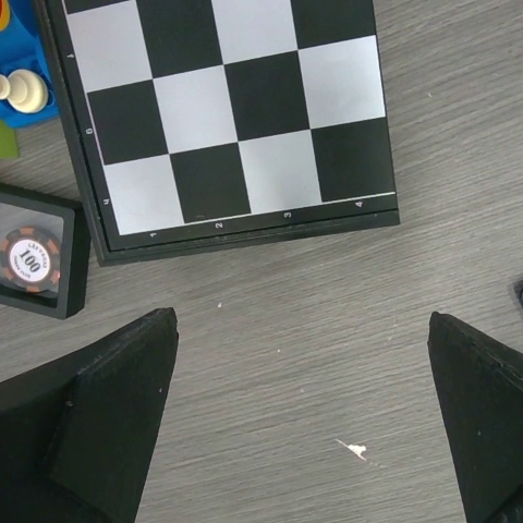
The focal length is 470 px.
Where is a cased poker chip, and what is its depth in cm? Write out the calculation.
Location: (28, 247)
Edges: (29, 227), (29, 292)
Size in pixels = 292 − 227 = 65 px
Real size ≈ 4.1 cm
Distance from the camera = focal length × real size ÷ size in pixels = 470 × 4.1 ÷ 65 = 29.6 cm
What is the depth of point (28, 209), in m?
0.279
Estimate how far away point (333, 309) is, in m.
0.283
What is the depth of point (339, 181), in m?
0.228
